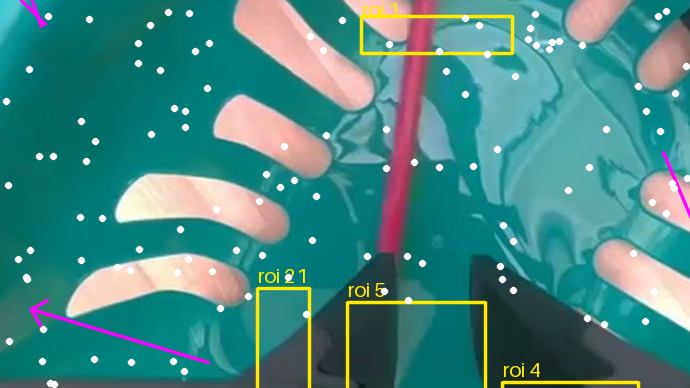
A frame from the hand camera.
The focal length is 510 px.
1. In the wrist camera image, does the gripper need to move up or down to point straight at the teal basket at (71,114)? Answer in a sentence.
Per the wrist feed, pointing the jaws at the teal basket at (71,114) needs a move up.
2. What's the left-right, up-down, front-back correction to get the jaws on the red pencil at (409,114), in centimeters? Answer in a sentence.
Expressed in the hand's own frame, the displacement to the red pencil at (409,114) is 0.2 centimeters left, 2.7 centimeters up and 5.8 centimeters forward.
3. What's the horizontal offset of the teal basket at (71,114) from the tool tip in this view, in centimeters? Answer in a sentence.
The TCP must translate sideways to align with the teal basket at (71,114), by 6.8 centimeters left.
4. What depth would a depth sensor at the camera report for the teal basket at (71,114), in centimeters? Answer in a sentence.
Seen from the camera, the teal basket at (71,114) lies at a depth of 9.3 centimeters.
